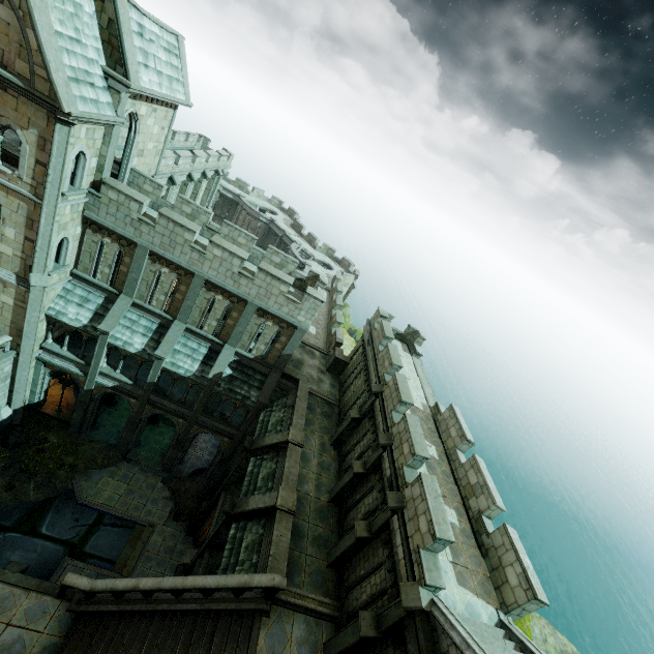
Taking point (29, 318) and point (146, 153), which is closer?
point (29, 318)

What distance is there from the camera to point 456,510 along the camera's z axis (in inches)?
517

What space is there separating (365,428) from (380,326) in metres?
7.21

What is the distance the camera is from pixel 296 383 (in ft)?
71.6

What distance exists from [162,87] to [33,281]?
11709mm

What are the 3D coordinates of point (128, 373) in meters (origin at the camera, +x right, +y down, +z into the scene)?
(-12.39, 2.87, 20.67)

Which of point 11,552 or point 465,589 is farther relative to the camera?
point 11,552

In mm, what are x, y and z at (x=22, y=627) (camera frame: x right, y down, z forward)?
(-10124, 9982, 11002)

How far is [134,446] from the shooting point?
922 inches

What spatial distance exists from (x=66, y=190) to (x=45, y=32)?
5.80 meters

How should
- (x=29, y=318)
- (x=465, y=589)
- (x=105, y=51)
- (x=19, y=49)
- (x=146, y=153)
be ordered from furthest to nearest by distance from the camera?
1. (x=146, y=153)
2. (x=29, y=318)
3. (x=105, y=51)
4. (x=19, y=49)
5. (x=465, y=589)

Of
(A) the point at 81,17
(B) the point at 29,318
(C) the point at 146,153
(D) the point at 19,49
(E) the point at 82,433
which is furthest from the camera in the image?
(E) the point at 82,433

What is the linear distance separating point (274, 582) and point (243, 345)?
489 inches

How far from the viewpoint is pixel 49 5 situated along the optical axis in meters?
11.5

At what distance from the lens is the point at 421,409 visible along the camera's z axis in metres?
18.1

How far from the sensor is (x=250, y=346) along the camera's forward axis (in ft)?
73.9

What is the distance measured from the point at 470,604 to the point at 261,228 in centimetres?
4884

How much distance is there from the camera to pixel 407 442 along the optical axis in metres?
13.3

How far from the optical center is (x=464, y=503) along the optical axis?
13.6 metres

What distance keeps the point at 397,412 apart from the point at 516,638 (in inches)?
316

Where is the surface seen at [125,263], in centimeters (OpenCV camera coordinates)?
(-1109, -351, 1820)

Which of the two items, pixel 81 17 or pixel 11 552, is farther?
pixel 11 552

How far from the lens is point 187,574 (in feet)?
54.9
